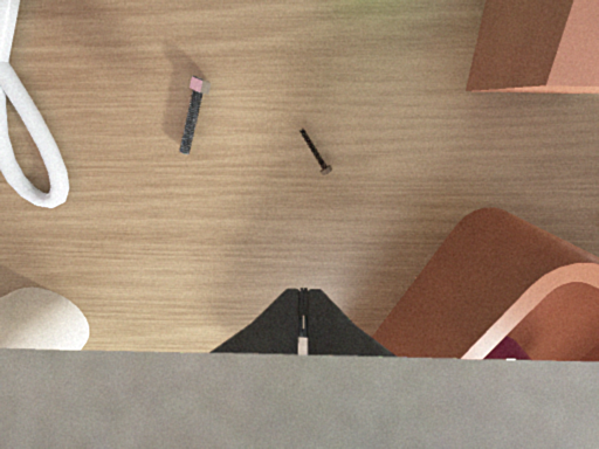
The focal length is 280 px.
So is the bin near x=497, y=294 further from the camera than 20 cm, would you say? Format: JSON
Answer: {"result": false}
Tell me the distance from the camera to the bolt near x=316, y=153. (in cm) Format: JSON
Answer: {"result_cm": 12.9}
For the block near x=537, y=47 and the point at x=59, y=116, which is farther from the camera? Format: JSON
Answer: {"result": "point at x=59, y=116"}
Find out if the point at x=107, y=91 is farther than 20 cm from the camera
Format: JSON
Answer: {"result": false}
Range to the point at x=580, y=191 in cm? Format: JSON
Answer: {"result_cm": 13.6}
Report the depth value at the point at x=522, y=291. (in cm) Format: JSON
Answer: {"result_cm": 9.8}
